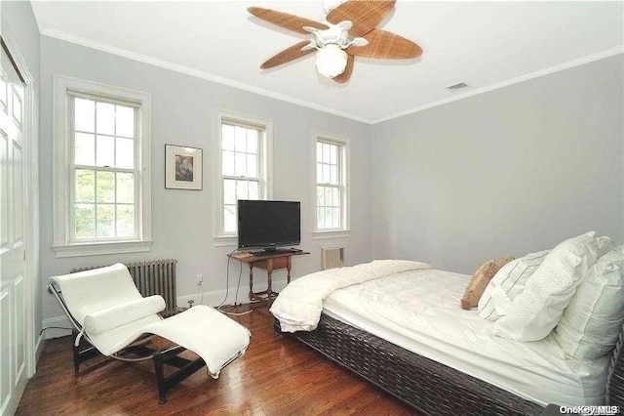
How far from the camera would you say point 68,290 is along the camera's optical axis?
223 centimetres

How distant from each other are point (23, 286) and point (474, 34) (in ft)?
13.8

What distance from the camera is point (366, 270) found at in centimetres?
295

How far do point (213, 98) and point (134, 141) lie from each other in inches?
41.9

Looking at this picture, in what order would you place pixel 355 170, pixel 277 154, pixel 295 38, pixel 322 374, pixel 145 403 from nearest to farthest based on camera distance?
pixel 145 403
pixel 322 374
pixel 295 38
pixel 277 154
pixel 355 170

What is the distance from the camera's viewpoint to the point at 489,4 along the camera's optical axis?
2395 millimetres

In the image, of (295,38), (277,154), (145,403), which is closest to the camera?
(145,403)

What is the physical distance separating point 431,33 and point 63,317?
4416 mm

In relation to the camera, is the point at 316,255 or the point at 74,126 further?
the point at 316,255

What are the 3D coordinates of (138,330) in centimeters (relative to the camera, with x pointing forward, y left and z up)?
(205, 120, -85)

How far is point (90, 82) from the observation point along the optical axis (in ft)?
9.68

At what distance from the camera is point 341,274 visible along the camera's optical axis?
9.16 feet

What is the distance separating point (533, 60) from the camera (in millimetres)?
3242

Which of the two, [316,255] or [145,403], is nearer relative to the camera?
[145,403]

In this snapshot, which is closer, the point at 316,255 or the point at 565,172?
the point at 565,172

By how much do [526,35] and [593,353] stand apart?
2.80 metres

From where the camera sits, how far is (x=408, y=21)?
8.55 feet

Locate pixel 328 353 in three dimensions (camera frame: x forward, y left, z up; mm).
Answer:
(2371, -129, -1168)

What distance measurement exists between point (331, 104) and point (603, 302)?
4.05 meters

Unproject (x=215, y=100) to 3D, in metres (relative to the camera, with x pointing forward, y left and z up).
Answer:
(3.74, 1.21, 1.36)

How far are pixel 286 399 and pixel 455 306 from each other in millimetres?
1328

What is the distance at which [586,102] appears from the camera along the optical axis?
3178mm

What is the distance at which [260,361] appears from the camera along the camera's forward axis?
2410mm
